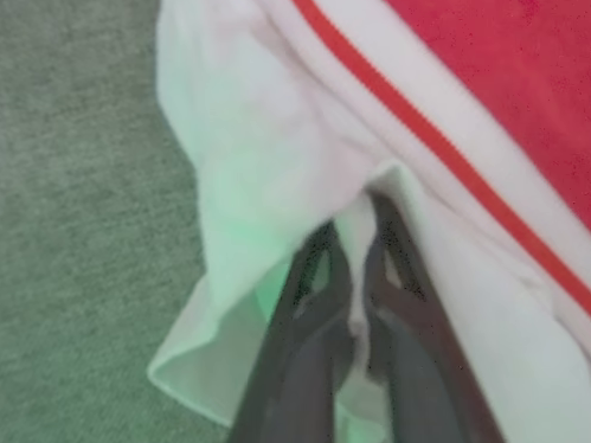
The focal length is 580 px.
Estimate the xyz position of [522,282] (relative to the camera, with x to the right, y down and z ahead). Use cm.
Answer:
(4.5, 1.2, 11.5)

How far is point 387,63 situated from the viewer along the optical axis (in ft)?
0.356

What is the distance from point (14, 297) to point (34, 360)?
1.3 cm

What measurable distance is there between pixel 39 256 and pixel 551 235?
0.102 m

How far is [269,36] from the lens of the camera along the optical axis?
0.350 ft

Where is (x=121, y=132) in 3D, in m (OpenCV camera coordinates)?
(-0.034, -0.018, 0.118)

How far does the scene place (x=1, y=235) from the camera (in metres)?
0.121

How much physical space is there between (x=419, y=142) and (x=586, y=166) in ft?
0.129

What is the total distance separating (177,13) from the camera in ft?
0.345

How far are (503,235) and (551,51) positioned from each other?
0.133ft

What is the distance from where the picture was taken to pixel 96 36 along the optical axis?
0.115 m

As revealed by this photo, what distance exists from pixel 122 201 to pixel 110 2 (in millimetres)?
40

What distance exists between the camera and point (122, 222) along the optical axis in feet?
0.399

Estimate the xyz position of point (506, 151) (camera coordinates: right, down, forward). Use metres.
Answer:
(0.043, -0.014, 0.114)

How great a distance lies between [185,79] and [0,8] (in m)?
0.040

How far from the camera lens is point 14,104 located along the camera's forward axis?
0.382ft

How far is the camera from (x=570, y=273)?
0.118 meters

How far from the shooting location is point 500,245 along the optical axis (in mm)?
114
